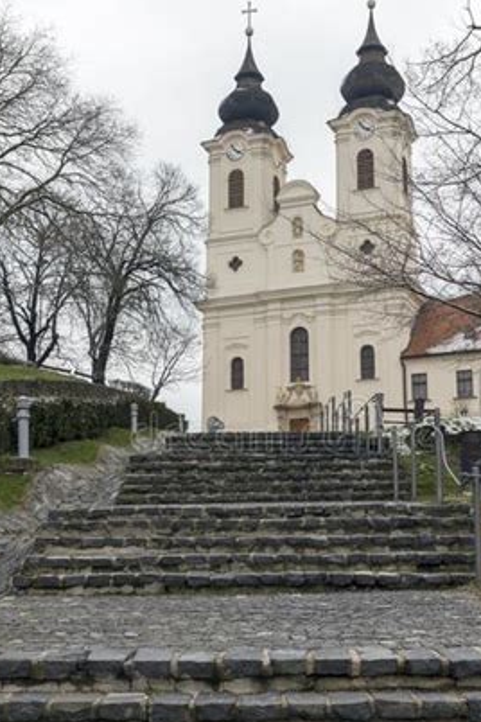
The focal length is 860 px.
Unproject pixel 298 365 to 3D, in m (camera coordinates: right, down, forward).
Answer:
(2.98, 0.25, 43.68)

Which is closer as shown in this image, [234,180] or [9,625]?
[9,625]

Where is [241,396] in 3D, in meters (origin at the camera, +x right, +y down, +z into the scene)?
(0.07, 1.82, 44.31)

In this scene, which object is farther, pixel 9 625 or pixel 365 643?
pixel 9 625

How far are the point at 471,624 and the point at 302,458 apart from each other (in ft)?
25.5

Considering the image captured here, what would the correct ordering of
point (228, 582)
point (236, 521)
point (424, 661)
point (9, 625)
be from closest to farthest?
point (424, 661) → point (9, 625) → point (228, 582) → point (236, 521)

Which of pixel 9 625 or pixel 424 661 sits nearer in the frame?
pixel 424 661

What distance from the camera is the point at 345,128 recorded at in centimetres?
4419

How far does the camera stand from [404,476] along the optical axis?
12.2m

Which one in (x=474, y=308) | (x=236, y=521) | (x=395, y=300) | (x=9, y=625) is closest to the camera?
(x=9, y=625)

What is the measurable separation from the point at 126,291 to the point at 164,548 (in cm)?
2291

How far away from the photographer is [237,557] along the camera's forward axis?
8544 millimetres

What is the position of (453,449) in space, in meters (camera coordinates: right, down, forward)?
(4.81, 2.01, 19.11)

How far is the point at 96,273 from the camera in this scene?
93.6ft

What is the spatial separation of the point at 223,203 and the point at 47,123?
2119cm

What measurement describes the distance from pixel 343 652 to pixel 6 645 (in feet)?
7.30

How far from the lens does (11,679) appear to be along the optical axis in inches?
189

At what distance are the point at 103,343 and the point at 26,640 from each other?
25.3 meters

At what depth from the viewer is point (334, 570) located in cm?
828

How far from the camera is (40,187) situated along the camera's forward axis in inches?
1052

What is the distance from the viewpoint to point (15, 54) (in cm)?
2729

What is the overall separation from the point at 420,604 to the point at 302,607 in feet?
3.28

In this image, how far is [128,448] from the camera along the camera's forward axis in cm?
1713
